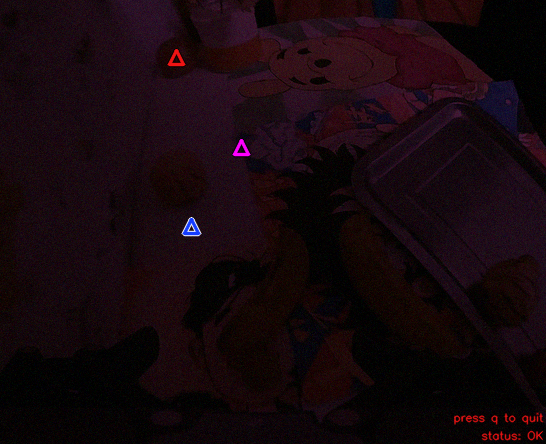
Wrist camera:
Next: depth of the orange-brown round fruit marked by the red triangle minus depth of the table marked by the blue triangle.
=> About 4.0 inches
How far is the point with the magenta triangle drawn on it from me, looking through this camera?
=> About 12.4 inches
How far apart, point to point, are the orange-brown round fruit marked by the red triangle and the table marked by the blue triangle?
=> About 10.6 inches
